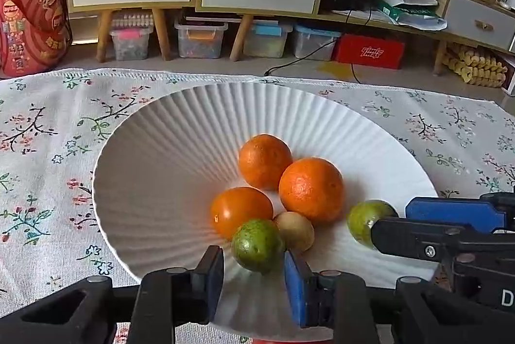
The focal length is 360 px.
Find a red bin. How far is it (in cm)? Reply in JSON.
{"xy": [354, 49], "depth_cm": 121.9}
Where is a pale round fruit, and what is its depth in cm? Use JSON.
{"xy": [295, 227], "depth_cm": 19.1}
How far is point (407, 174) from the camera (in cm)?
22.9
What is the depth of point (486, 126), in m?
0.40
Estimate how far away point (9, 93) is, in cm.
26.7
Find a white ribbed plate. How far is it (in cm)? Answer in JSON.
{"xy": [160, 172], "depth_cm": 21.4}
